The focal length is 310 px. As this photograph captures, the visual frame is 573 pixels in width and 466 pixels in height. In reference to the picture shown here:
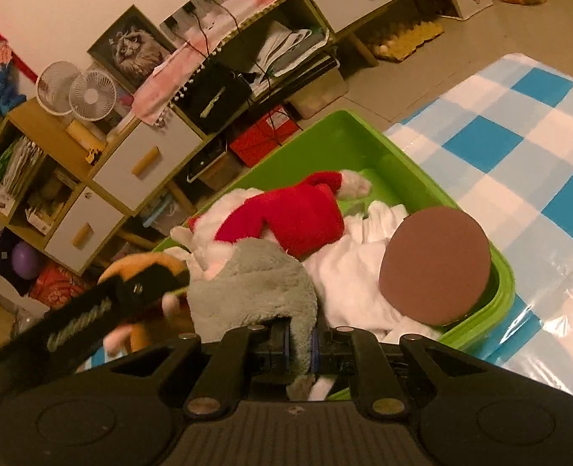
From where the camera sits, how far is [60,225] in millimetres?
930

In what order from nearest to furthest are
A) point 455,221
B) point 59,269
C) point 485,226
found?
point 455,221
point 485,226
point 59,269

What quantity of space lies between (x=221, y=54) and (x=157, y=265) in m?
0.949

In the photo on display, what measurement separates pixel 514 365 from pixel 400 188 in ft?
0.450

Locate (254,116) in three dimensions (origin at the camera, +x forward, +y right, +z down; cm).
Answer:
(98.8, -10.9, -38.4)

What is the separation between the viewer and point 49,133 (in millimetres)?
811

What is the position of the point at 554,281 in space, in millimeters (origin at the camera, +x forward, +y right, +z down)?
(131, 156, 27)

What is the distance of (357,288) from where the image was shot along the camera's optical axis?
0.132 m

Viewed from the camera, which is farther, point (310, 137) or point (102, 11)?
point (102, 11)

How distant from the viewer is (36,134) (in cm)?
75.1

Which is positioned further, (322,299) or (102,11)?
(102,11)

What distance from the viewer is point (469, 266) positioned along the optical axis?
11.0cm

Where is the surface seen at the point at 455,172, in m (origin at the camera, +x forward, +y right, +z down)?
(0.218, 0.132, -0.048)

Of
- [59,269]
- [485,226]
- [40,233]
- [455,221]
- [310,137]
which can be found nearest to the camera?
[455,221]

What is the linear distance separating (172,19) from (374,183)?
3.521 feet

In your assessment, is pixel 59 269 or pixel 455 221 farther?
pixel 59 269

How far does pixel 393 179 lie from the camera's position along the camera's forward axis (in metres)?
0.214

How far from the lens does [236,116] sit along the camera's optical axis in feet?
3.080

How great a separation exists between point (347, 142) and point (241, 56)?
849 mm

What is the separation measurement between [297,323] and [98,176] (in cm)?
102.8

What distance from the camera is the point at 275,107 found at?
3.205 ft

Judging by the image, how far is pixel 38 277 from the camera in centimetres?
103.8

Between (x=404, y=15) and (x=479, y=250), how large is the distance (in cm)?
135.3
